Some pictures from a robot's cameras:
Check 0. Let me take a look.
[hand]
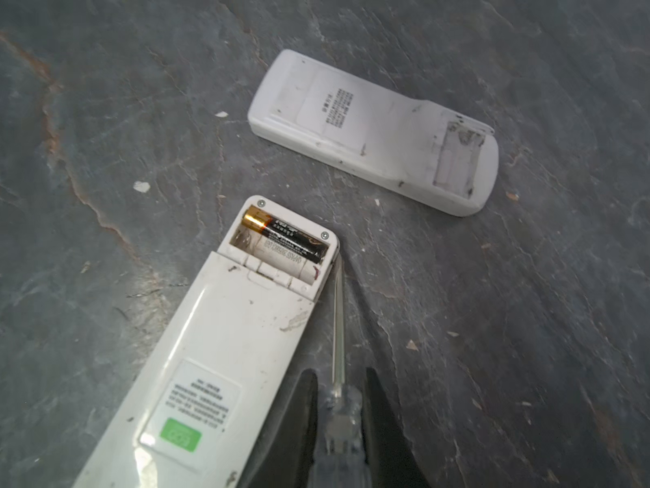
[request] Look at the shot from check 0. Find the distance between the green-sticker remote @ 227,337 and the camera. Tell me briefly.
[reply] Its depth is about 0.125 m.
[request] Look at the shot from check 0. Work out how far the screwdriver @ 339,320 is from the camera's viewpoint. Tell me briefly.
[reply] I'd say 0.139 m.
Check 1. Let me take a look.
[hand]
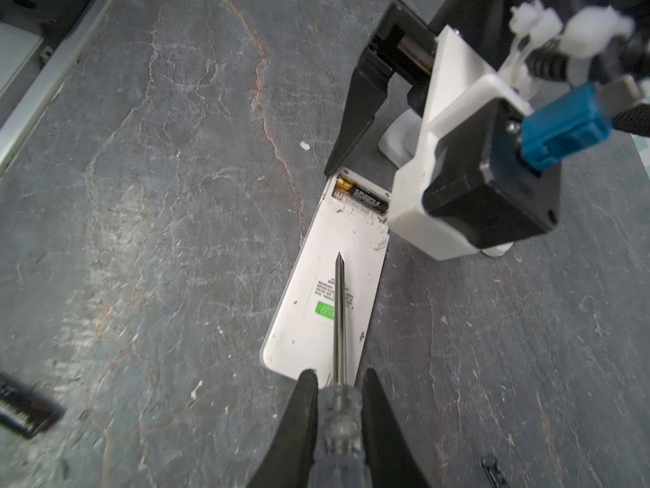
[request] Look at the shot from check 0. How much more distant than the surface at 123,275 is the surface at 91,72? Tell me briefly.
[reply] Estimated 0.026 m.
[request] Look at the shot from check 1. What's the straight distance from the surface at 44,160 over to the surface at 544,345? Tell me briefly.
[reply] Looks like 0.376 m.
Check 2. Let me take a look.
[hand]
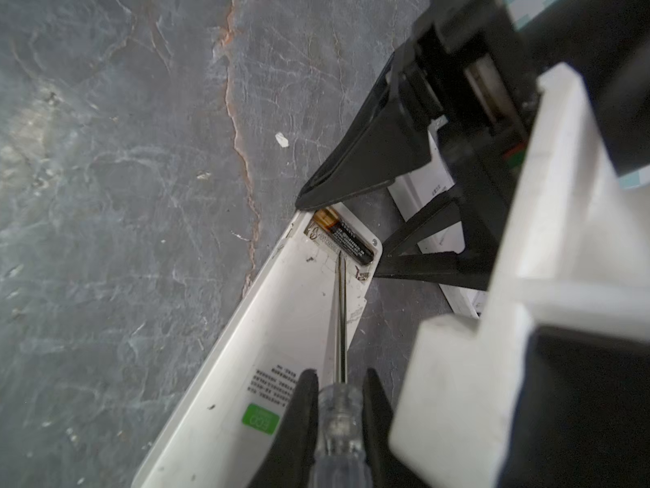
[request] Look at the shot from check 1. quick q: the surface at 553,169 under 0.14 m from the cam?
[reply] Yep.
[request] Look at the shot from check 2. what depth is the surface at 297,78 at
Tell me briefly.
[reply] That's 0.159 m.
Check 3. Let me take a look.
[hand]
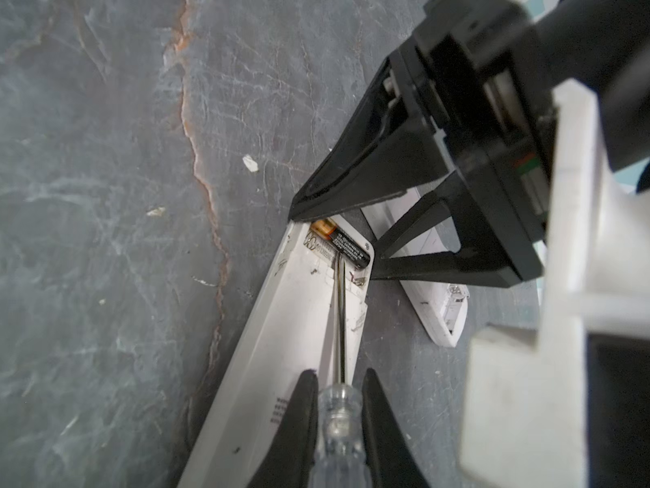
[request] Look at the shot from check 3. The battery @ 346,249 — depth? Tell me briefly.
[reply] About 0.142 m.
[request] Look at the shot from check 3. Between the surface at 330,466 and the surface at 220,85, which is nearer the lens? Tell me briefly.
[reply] It's the surface at 330,466.
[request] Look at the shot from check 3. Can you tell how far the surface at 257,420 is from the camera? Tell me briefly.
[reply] About 0.102 m.
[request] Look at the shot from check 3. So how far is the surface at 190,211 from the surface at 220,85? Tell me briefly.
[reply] ~0.058 m
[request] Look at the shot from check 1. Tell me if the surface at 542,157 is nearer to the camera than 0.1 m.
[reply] Yep.
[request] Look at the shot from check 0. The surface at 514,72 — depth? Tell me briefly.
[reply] 0.195 m or so.
